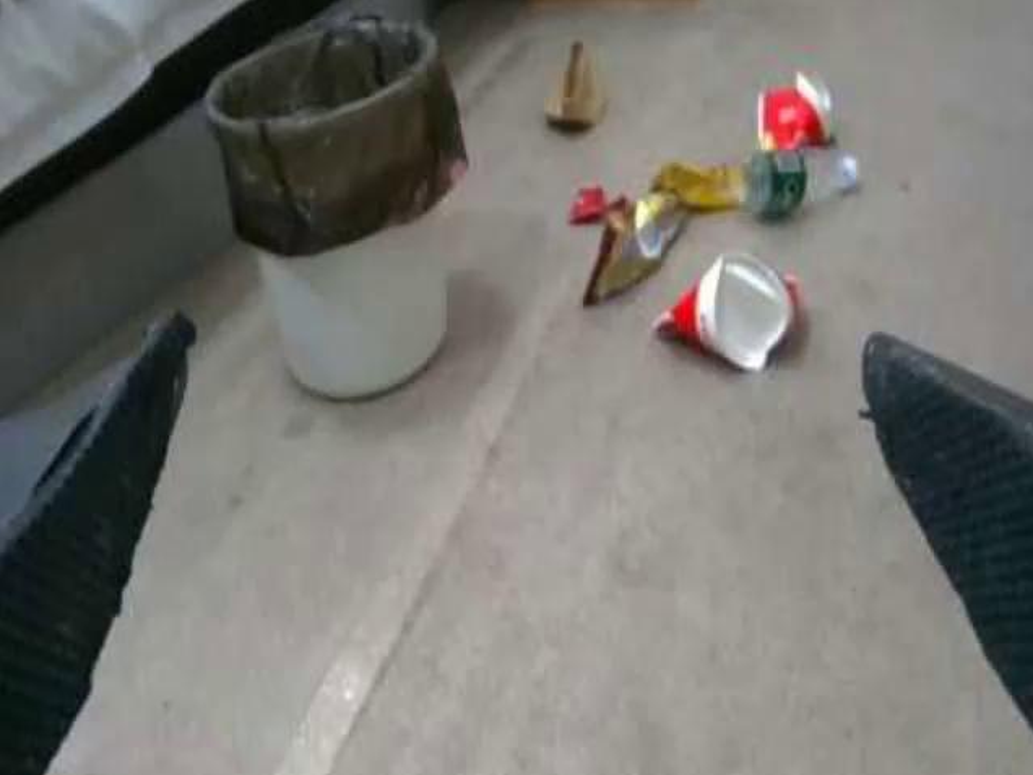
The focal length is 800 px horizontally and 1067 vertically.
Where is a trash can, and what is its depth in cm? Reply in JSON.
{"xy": [338, 121], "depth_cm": 74.0}
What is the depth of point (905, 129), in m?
1.14
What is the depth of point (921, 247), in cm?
92.8
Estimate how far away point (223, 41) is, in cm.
112.6
